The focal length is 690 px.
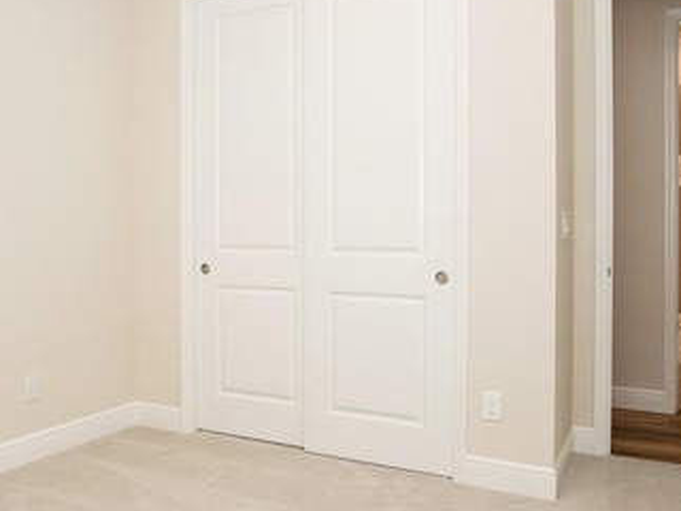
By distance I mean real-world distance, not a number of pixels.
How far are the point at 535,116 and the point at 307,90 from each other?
3.48 feet

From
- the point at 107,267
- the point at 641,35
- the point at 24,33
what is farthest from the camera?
the point at 641,35

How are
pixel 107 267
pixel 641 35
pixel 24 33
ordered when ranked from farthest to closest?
pixel 641 35
pixel 107 267
pixel 24 33

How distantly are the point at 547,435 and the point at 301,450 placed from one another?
45.7 inches

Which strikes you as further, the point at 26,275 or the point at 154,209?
the point at 154,209

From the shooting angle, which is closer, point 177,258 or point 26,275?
point 26,275

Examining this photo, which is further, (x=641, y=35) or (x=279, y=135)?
(x=641, y=35)

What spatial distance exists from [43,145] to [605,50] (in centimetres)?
272

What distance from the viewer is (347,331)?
330 centimetres

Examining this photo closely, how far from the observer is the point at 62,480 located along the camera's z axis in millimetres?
2904

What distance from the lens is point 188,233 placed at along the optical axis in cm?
364

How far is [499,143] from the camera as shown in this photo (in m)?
2.93

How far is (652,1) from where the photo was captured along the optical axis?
4223 millimetres

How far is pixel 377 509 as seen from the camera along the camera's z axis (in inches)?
107

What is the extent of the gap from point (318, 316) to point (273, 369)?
397 millimetres

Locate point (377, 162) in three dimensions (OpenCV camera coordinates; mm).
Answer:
(161, -426, 3175)

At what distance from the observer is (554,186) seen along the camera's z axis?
2.85 m

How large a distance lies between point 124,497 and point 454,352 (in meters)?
1.49

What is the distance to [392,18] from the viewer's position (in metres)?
3.11

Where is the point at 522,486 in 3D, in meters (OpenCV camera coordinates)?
(0.72, 0.92, 2.94)

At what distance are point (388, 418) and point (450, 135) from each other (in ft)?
4.25

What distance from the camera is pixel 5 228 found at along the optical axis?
295 centimetres

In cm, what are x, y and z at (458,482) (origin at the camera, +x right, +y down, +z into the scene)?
(48, 95, 304)
